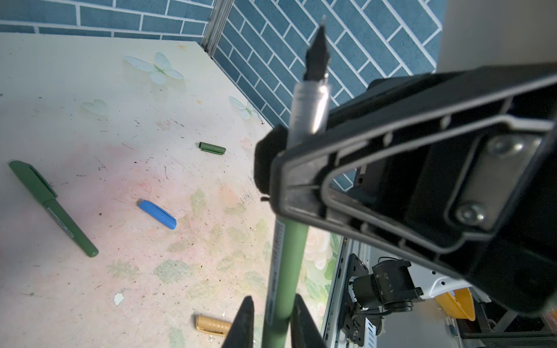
[INFO] point (98, 18) vs point (197, 300) closest: point (197, 300)
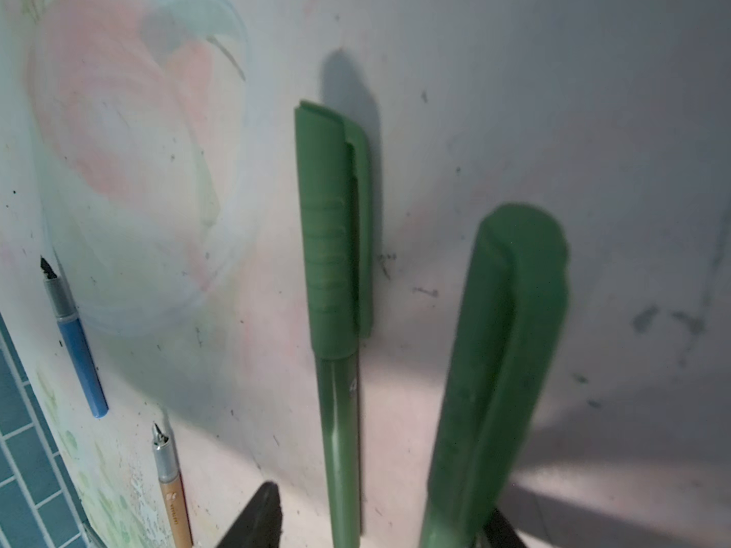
[INFO] point (179, 479) vs point (267, 45) closest: point (267, 45)
